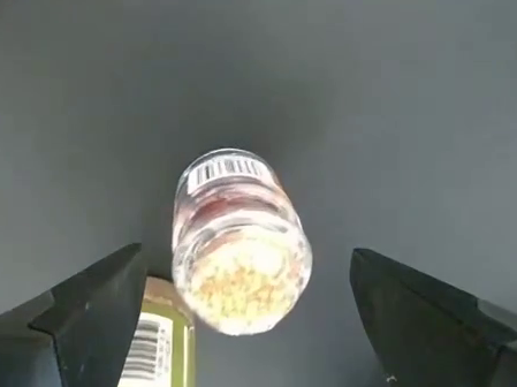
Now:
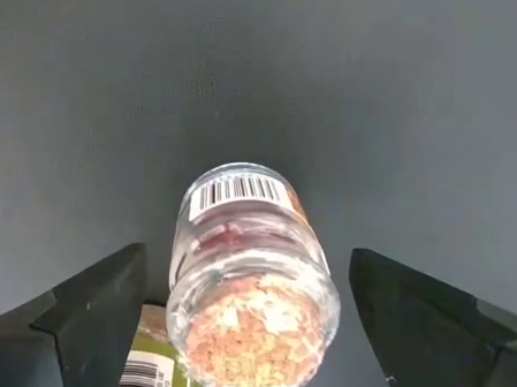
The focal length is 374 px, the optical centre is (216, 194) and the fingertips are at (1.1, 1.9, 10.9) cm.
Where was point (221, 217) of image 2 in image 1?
[214, 189]
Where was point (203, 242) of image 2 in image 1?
[199, 209]
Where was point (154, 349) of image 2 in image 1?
[157, 311]
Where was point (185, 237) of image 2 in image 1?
[184, 208]
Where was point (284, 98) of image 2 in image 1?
[264, 93]
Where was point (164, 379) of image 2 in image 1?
[165, 334]
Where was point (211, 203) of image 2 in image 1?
[206, 179]
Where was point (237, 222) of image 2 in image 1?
[227, 193]
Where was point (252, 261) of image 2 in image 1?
[240, 220]
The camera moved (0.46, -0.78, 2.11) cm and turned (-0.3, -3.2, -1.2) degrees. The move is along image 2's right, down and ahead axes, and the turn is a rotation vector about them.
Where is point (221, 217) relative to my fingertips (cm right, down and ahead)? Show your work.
In image 1: (214, 189)
Lens distortion: small
Without the rotation = (214, 189) rotated by (0.3, 3.2, 1.2) degrees = (235, 187)
Parallax in y = 187 - 217 = -30 px
Pixels from centre = 187 - 194 = -7 px
Depth = (focal length * move down - pixels from centre * move ahead) / parallax = (374 * (-0.78) - (-7) * 2.11) / (-30) = (-291.72 - (-14.77)) / (-30) = -276.95 / (-30) = 9.2 cm
Right of the camera = (x - centre x) * depth / focal length = (221 - 216) * 9.2 / 374 = 0.1 cm
Down from the camera = (y - centre y) * depth / focal length = (217 - 194) * 9.2 / 374 = 0.6 cm
Offset = (right, down, depth) - fingertips = (0.1, 0.6, 9.2) - (1.1, 1.9, 10.9) = (-1.0, -1.3, -1.7) cm
Between the fingers? no
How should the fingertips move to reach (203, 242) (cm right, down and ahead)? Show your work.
In image 1: (199, 209)
Lens distortion: small
Without the rotation = (199, 209) rotated by (0.3, 3.2, 1.2) degrees = (220, 207)
Parallax in y = 207 - 242 = -35 px
Pixels from centre = 207 - 194 = 13 px
Depth = (focal length * move down - pixels from centre * move ahead) / parallax = (374 * (-0.78) - 13 * 2.11) / (-35) = (-291.72 - 27.43) / (-35) = -319.15 / (-35) = 9.1 cm
Right of the camera = (x - centre x) * depth / focal length = (203 - 216) * 9.1 / 374 = -0.3 cm
Down from the camera = (y - centre y) * depth / focal length = (242 - 194) * 9.1 / 374 = 1.2 cm
Offset = (right, down, depth) - fingertips = (-0.3, 1.2, 9.1) - (1.1, 1.9, 10.9) = (-1.4, -0.7, -1.8) cm
Between the fingers? maybe
